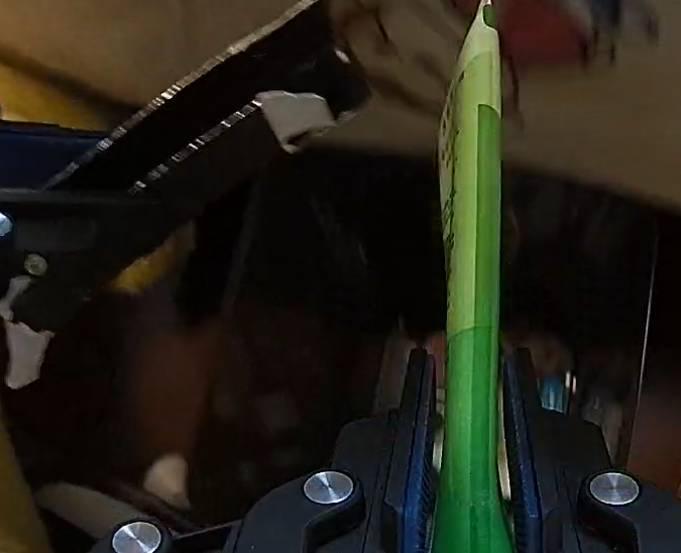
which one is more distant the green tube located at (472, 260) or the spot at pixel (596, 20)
the spot at pixel (596, 20)
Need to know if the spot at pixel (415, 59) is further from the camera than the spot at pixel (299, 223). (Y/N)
N
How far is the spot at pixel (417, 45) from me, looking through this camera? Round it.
7 inches
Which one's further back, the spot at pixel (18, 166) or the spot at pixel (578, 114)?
the spot at pixel (578, 114)
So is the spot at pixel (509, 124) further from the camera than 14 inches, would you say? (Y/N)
N
